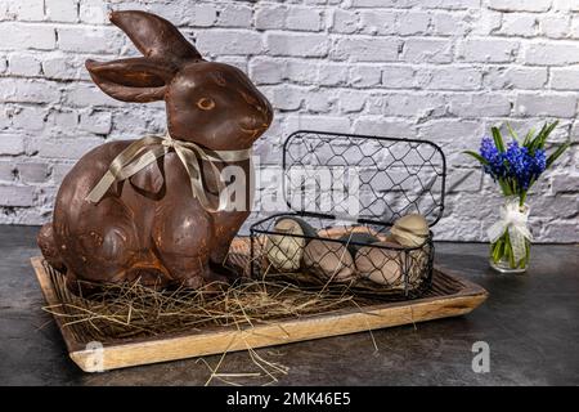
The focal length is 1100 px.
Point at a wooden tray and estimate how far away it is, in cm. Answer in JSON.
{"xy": [266, 335], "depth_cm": 110.4}
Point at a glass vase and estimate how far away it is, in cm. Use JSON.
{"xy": [511, 238], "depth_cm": 138.2}
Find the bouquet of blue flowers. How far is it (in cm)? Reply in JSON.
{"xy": [515, 187], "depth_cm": 136.4}
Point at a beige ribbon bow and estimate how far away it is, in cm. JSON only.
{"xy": [160, 149], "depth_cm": 114.3}
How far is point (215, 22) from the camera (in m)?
1.503
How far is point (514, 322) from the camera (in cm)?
121.4
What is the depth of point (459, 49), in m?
1.537
